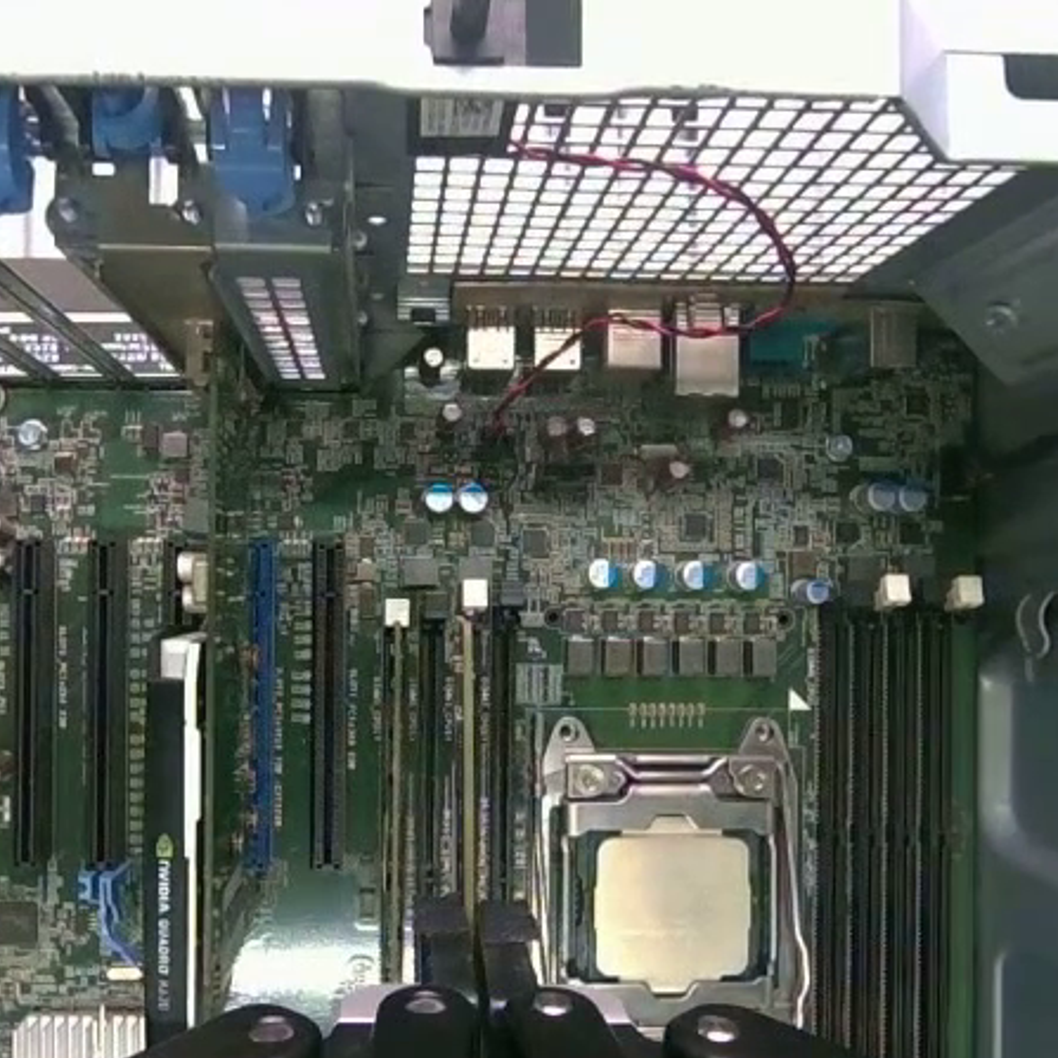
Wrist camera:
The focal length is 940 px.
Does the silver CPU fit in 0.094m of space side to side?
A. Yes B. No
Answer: A
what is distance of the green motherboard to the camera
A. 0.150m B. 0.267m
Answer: B
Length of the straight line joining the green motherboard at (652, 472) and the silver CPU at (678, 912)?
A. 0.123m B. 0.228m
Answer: A
